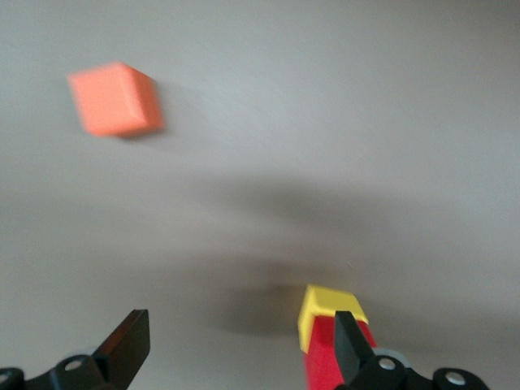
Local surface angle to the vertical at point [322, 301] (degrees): 2
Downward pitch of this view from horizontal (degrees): 80
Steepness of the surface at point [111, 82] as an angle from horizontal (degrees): 3
